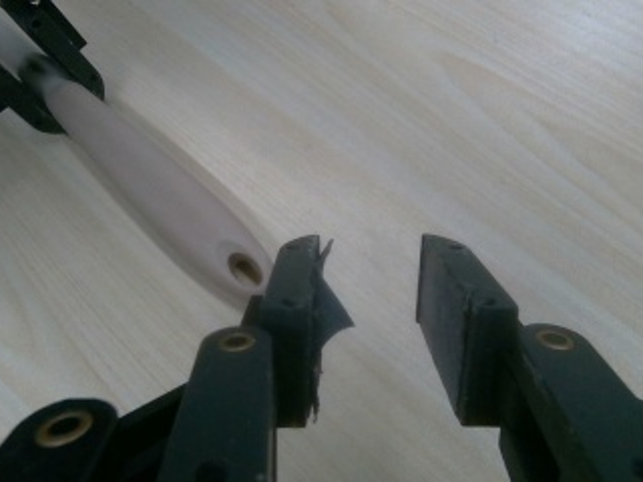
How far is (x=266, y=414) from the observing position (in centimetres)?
5.5

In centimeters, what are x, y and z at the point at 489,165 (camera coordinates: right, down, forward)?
(6.6, -3.0, 17.0)

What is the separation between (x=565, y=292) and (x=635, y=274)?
0.03 meters

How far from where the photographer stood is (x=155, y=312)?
0.526ft

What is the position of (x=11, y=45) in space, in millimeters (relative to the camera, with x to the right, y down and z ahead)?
(-123, -78, 175)

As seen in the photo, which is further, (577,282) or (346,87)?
(346,87)

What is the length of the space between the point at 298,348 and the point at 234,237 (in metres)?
0.09

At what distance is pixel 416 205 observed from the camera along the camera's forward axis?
0.17m

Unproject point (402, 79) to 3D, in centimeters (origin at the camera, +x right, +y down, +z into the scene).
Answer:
(3.5, -6.9, 18.6)

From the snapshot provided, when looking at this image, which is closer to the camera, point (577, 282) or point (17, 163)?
point (577, 282)

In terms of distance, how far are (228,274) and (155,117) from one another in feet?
0.27

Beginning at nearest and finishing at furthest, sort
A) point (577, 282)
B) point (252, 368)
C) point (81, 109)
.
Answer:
point (252, 368), point (577, 282), point (81, 109)

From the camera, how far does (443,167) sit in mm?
171

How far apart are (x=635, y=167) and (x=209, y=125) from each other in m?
0.17

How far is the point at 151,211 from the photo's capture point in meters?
0.17

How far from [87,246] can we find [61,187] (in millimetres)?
30

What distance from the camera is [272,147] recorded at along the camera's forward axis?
0.590 ft

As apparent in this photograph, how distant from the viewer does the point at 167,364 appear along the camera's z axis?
0.505 feet

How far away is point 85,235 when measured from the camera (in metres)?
0.17

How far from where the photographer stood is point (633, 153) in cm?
16.8

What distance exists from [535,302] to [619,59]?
0.12m

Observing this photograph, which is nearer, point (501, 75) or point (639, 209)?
point (639, 209)

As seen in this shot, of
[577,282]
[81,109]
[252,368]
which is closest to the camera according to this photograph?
[252,368]
